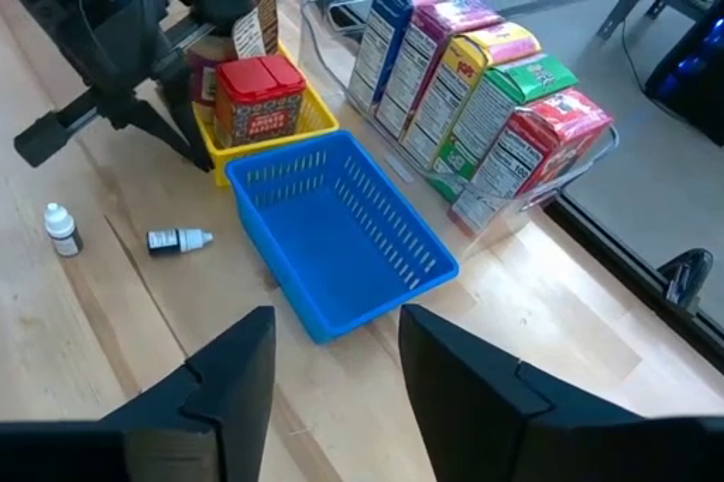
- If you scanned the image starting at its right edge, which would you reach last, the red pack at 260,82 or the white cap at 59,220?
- the white cap
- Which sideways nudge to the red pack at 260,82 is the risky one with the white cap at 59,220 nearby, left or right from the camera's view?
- left
